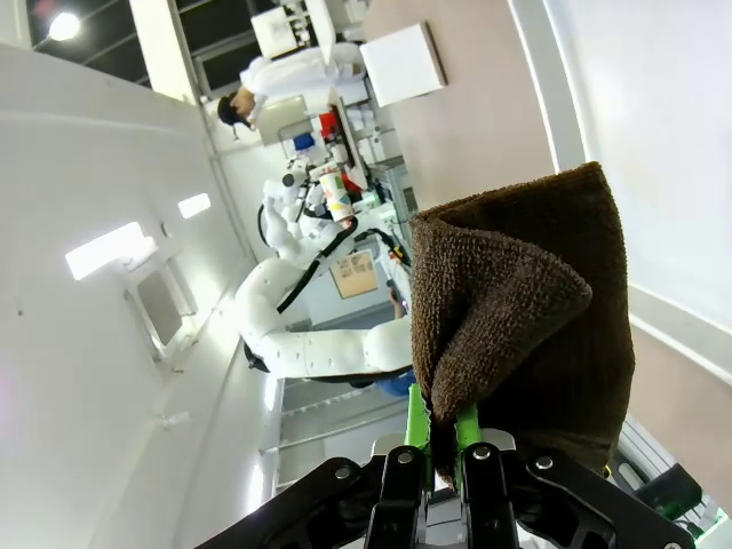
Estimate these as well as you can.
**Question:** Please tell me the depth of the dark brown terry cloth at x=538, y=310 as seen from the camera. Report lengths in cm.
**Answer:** Approximately 11.0 cm

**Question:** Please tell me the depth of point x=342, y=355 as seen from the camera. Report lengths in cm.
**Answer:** Approximately 93.8 cm

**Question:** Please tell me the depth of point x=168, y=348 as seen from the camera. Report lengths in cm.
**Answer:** Approximately 279.0 cm

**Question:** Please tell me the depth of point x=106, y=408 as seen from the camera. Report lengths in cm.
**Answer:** Approximately 188.4 cm

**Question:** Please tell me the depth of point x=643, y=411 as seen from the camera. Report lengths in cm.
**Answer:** Approximately 31.9 cm

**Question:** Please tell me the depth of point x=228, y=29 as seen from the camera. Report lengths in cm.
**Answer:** Approximately 431.0 cm

